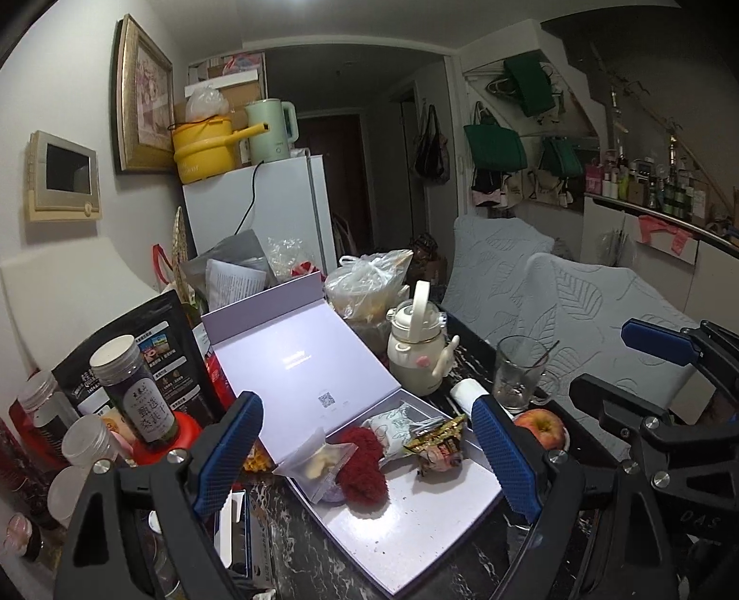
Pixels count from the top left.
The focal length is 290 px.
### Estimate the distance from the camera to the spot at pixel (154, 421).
~21.8 cm

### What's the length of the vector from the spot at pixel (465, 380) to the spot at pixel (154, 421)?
~46.1 cm

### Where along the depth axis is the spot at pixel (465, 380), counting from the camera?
~47.4 cm

